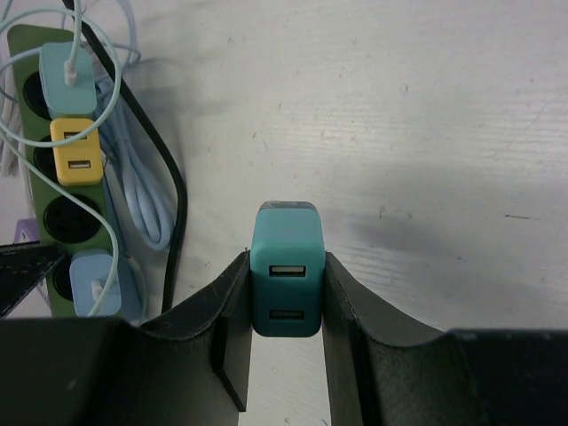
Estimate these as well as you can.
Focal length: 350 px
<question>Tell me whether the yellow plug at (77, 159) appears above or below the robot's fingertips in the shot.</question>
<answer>Above</answer>
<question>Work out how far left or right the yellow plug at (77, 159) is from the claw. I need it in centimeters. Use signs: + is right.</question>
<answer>-13.7</answer>
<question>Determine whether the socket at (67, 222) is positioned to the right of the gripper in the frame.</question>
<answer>No</answer>
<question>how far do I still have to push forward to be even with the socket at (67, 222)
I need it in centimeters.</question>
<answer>7.4</answer>
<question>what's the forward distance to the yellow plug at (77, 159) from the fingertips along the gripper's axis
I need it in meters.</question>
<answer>0.091</answer>
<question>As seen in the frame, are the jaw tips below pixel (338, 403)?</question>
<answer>No</answer>
